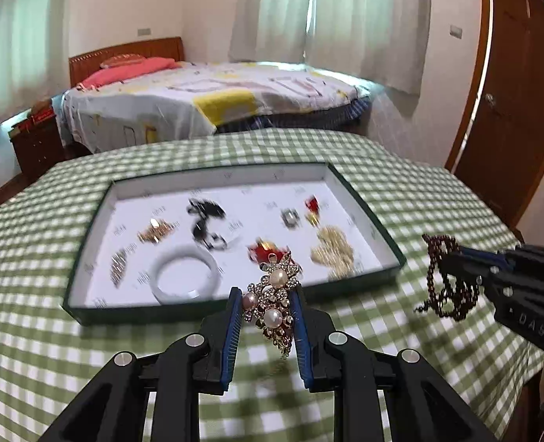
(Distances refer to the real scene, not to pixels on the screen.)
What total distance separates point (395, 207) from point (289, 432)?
1.118ft

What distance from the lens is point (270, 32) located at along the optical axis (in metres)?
1.525

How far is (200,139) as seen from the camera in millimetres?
517

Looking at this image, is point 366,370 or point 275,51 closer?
point 366,370

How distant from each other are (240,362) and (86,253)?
0.196 m

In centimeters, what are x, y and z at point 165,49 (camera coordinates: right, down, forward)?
(-117.6, -197.0, 202.1)

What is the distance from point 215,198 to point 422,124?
5.581 feet

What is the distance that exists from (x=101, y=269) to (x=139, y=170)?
0.227 metres

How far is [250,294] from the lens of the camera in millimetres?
120

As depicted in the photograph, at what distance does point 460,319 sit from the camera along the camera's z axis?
131 millimetres

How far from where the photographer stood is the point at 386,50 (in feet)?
3.894

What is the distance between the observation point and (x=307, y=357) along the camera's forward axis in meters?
0.069

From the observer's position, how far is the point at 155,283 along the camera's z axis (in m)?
0.207

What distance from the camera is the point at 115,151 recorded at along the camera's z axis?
19.84 inches

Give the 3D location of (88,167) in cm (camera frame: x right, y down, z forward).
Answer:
(-38.0, -11.7, 38.6)

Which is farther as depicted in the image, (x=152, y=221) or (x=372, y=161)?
(x=372, y=161)

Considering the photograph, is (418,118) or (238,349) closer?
(238,349)

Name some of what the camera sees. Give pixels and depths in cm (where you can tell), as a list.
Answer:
- green tray (361,206): 28.8 cm
- red ornament (265,251)
- white bangle (184,274)
- pearl brooch (273,305): 11.6 cm
